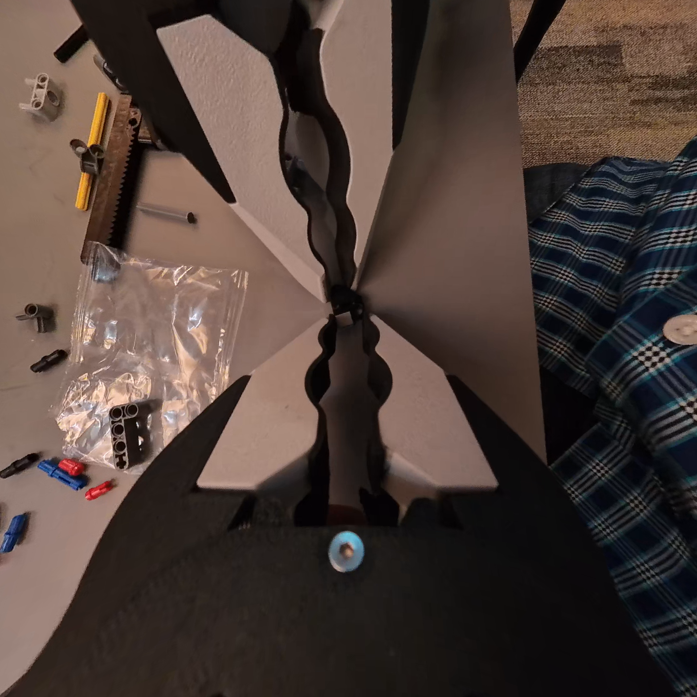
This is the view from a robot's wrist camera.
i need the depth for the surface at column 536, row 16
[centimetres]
35.6 cm.
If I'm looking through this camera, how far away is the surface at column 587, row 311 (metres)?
0.176 m.
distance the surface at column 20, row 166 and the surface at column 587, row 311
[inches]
13.6 in.
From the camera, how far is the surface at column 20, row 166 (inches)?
6.7 in.
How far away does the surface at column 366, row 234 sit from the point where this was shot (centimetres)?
12.6 cm.
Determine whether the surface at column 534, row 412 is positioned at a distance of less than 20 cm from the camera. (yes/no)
Yes.
